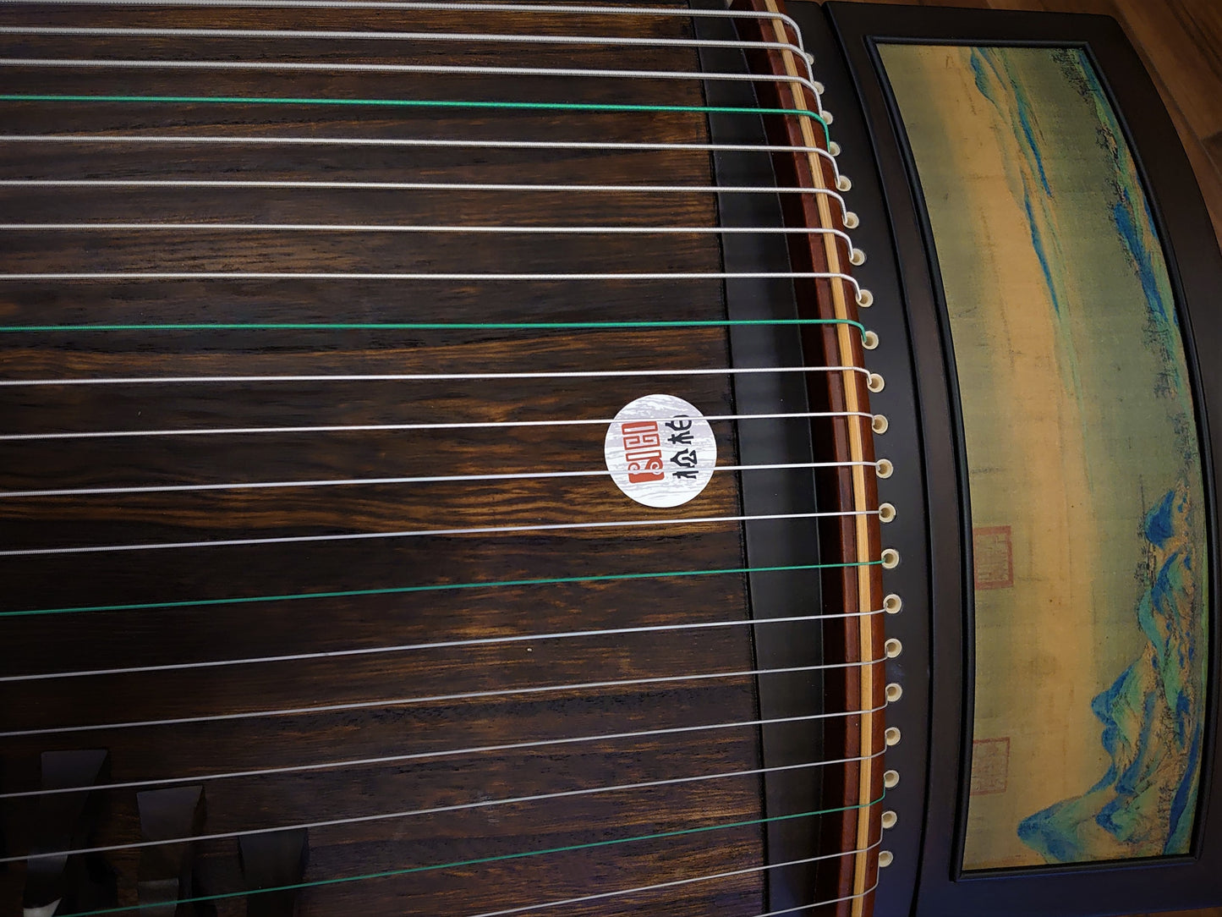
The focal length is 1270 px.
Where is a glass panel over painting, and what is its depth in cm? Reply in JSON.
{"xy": [1063, 460], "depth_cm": 40.6}
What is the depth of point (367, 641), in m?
0.343
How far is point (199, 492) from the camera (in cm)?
33.8
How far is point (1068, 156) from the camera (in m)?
0.431
